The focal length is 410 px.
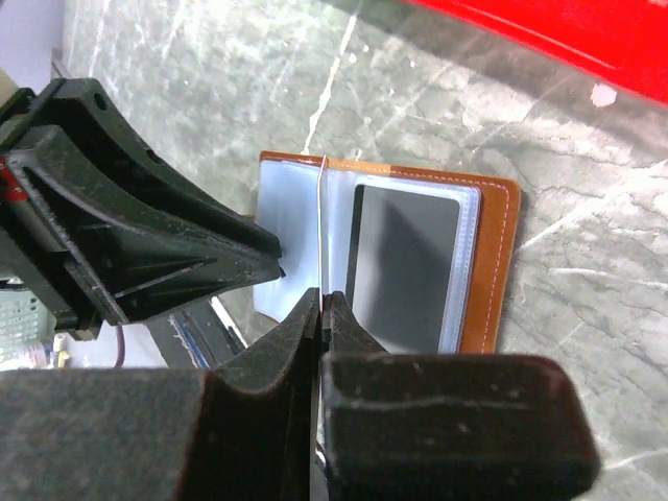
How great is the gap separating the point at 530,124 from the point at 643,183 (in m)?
0.04

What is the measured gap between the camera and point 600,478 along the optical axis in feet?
0.46

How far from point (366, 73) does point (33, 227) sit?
0.15m

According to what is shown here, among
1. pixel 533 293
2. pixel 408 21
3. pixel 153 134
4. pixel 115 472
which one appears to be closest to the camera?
pixel 115 472

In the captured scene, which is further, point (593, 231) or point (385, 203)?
point (385, 203)

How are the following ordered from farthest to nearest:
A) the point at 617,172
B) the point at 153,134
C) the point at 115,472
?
the point at 153,134, the point at 617,172, the point at 115,472

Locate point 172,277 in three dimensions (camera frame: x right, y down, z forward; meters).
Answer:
(-0.081, 0.014, 0.195)

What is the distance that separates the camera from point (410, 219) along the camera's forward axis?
0.555 ft

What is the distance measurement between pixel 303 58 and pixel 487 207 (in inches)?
5.30

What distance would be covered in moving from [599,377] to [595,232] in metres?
0.05

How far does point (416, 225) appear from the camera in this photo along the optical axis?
167 mm

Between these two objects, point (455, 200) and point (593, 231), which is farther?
point (455, 200)

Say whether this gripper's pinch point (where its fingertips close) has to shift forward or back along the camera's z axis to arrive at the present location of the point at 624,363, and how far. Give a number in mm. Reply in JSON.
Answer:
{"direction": "back", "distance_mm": 19}

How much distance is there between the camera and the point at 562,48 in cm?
10.5

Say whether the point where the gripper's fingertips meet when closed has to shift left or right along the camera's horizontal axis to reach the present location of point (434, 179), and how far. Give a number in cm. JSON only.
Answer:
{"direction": "right", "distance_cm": 4.0}

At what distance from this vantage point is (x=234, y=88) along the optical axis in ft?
0.88

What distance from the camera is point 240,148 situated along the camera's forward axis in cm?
27.1

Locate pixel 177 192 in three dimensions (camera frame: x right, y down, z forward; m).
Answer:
(-0.081, -0.027, 0.203)

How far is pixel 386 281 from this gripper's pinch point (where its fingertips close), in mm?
39

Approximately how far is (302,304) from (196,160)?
8.87 inches

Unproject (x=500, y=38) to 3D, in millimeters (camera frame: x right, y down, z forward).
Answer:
(58, -76, 148)

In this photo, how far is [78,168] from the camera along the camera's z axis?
0.15 m

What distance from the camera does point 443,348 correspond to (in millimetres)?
166

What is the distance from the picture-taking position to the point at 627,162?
12.5cm

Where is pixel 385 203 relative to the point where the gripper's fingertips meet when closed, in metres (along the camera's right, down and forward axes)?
(0.022, -0.036, 0.028)

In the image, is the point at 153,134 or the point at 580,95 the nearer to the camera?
the point at 580,95

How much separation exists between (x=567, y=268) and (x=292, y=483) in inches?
4.52
